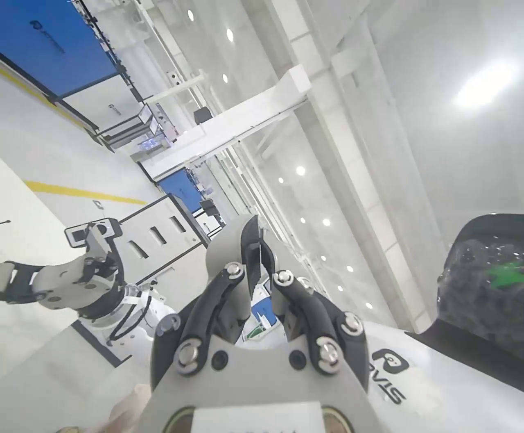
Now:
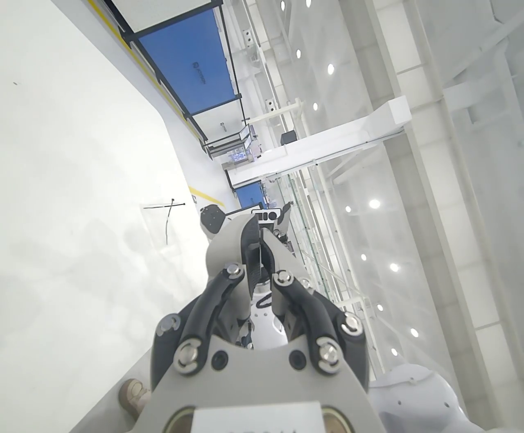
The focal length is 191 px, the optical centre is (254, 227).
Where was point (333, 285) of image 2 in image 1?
[284, 252]
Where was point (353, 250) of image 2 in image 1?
[293, 216]
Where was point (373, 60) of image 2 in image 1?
[269, 27]
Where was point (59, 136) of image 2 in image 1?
out of view
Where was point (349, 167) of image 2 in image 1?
[270, 139]
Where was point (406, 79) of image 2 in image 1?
[299, 47]
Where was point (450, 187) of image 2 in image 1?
[351, 144]
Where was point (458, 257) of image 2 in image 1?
[367, 202]
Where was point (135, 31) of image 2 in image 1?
out of view
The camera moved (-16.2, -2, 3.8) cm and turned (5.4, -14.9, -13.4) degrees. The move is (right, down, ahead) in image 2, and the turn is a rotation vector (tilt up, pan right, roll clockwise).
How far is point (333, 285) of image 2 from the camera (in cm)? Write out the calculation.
In image 1: (284, 252)
Lens distortion: small
With the camera's turn undone = (284, 252) rotated by (-5.4, 14.9, 13.4) degrees = (329, 286)
Disparity in x = 329 - 333 = -4 px, too small to triangulate
Depth by eye: about 481.0 cm
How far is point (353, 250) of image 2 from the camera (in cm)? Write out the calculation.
In image 1: (293, 216)
Lens distortion: small
With the camera's turn undone = (293, 216) rotated by (-5.4, 14.9, 13.4) degrees = (348, 250)
Disparity in x = 348 - 353 = -5 px, too small to triangulate
Depth by eye: about 412.2 cm
